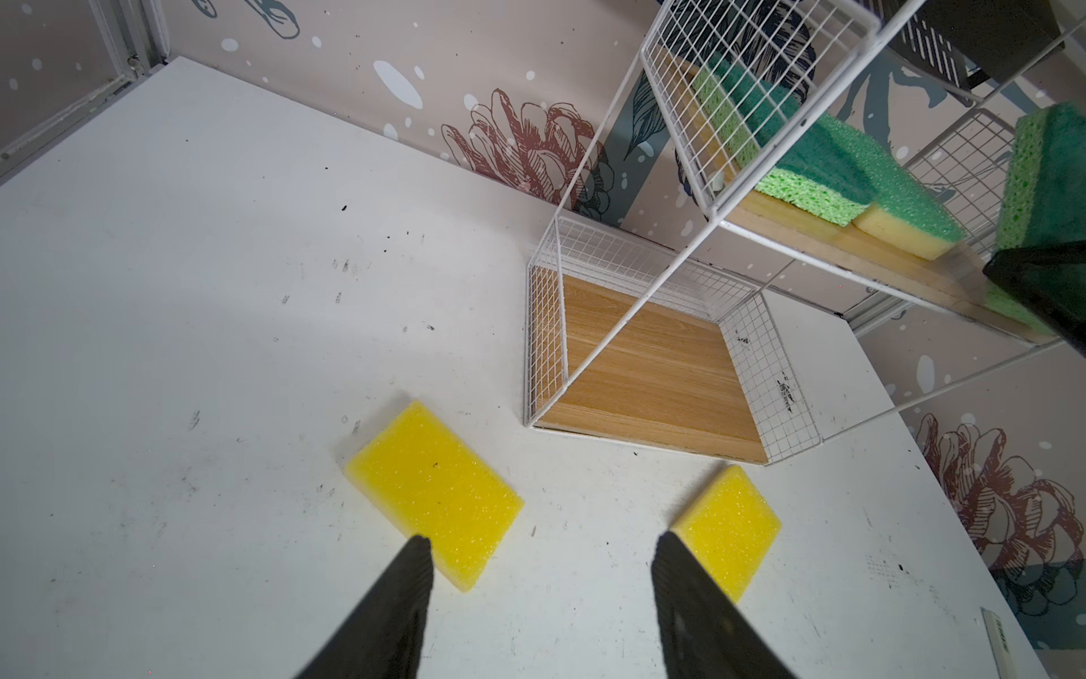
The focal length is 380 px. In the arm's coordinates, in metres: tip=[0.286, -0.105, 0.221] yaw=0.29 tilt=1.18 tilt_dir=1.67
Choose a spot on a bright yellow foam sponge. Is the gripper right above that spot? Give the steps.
Bright yellow foam sponge: pixel (420, 475)
Where the gripper would land: (404, 618)
Error right in the image ≈ -0.008 m, after correcting for the viewing angle (in raw pixels, the point is right of the landing spot)
Error up in the image ≈ 0.078 m
Image right, in the arm's axes = (cos(yaw), sin(yaw)) = (cos(0.29), sin(0.29)) = (0.958, 0.286)
Image up, in the arm's axes = (-sin(yaw), cos(yaw)) = (-0.286, 0.958)
Move = error right · image right + error up · image up = -0.008 · (0.958, 0.286) + 0.078 · (-0.286, 0.958) = (-0.030, 0.072) m
Goal = tip + move = (0.286, -0.105) + (-0.030, 0.072) = (0.256, -0.033) m
Length of the move = √((-0.030)² + 0.072²) = 0.078 m
Lined up (within 0.02 m)? 0.078 ≥ 0.02, so no
